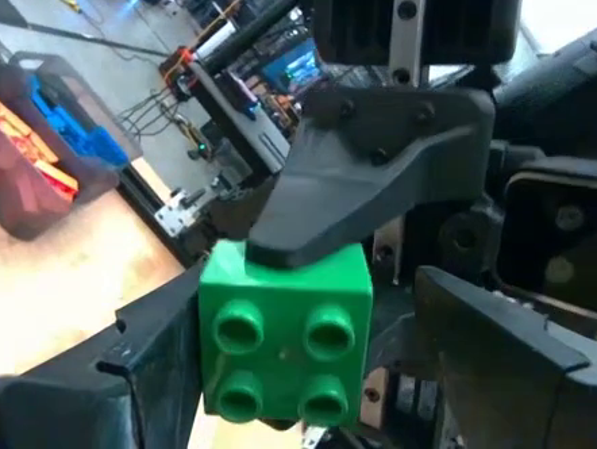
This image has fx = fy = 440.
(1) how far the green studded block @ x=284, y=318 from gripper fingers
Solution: Measured from the fingertips, the green studded block @ x=284, y=318 is 2.8 centimetres away.
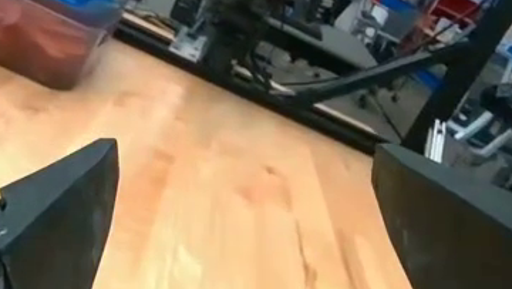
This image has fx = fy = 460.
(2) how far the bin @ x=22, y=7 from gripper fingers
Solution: Measured from the fingertips, the bin @ x=22, y=7 is 44.0 centimetres away.
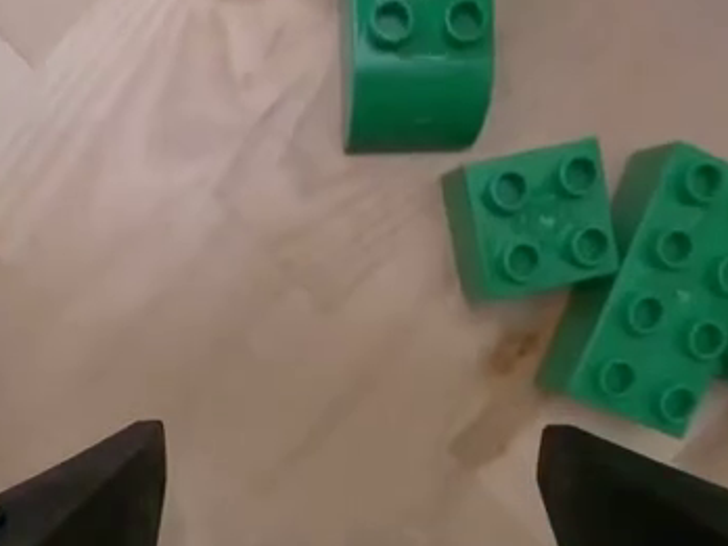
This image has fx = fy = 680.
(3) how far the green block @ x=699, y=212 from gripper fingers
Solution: Measured from the fingertips, the green block @ x=699, y=212 is 11.0 centimetres away.
